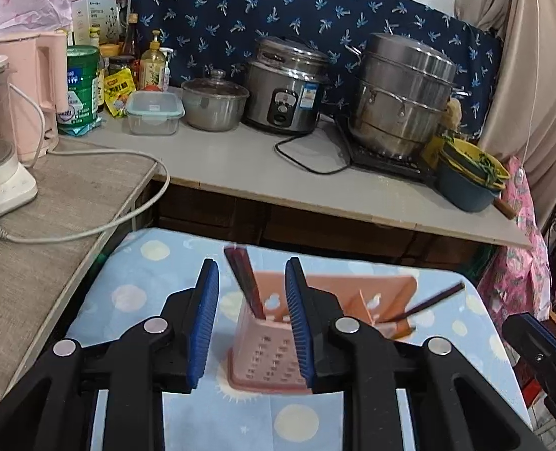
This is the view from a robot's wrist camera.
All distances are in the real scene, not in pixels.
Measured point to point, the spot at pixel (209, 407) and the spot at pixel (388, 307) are 23.7 centimeters apart.
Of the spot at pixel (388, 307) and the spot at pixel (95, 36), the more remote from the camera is the spot at pixel (95, 36).
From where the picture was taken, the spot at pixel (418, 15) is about 84.2 centimeters away.
